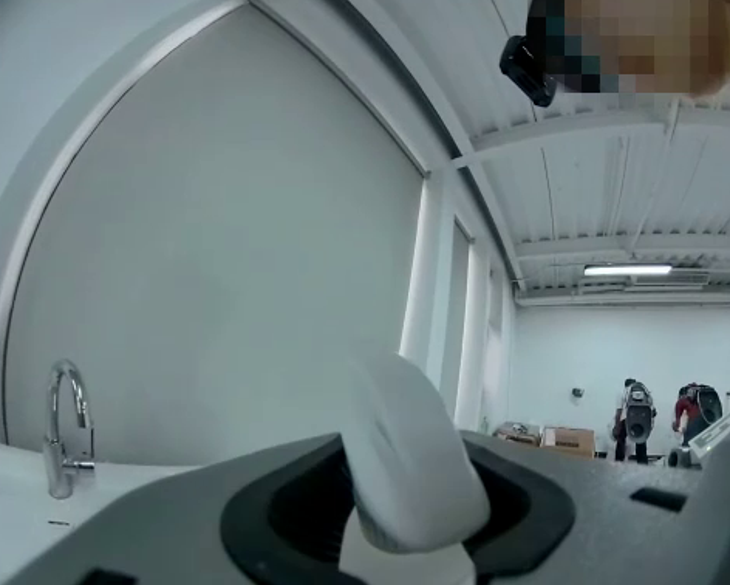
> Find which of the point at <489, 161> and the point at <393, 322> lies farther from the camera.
The point at <489, 161>.
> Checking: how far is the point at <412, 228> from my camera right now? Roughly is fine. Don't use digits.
Five feet.
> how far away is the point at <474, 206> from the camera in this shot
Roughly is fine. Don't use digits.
Six feet.
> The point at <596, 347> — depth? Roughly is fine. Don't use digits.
Eight feet.
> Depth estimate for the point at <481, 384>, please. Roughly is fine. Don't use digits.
Six feet.
